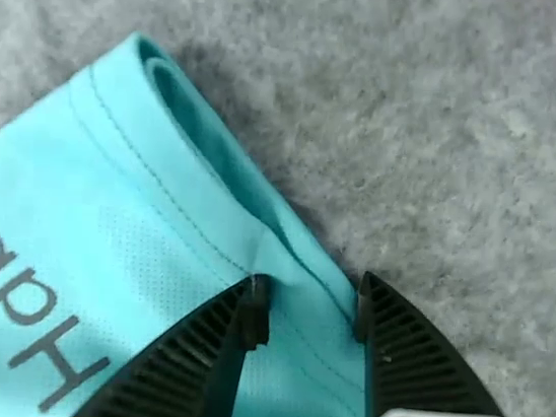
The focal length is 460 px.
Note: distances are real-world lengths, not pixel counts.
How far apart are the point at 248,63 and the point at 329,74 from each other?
2.2cm

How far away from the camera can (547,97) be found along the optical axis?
127mm

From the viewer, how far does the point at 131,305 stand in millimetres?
128

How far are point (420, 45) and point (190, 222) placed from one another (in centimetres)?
7.7

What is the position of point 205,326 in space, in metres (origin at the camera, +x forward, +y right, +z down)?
(0.108, -0.017, 0.028)

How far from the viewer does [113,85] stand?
0.118m

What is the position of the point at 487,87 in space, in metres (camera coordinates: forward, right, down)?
(0.127, 0.057, -0.033)

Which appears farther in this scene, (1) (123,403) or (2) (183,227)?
(2) (183,227)

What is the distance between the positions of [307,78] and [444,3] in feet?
0.133

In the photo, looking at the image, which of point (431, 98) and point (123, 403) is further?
point (431, 98)

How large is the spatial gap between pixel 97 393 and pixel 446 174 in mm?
103

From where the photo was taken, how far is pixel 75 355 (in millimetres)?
131

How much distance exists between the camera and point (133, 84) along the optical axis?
11.6cm

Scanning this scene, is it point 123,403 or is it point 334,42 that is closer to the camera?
point 123,403

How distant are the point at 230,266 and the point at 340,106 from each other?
53 mm

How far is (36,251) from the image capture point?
12.9 cm

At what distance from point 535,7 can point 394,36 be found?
0.038 metres

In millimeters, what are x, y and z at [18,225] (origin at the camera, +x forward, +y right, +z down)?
(127, -71, 5)

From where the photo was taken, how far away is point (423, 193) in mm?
131

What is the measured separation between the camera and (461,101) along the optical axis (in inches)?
5.01

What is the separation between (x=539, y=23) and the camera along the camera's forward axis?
0.407 feet
